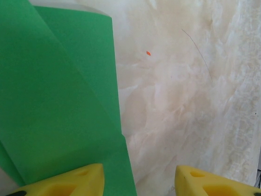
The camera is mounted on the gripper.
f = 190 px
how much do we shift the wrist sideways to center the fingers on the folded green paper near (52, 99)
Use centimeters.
3.2 cm left, roughly.
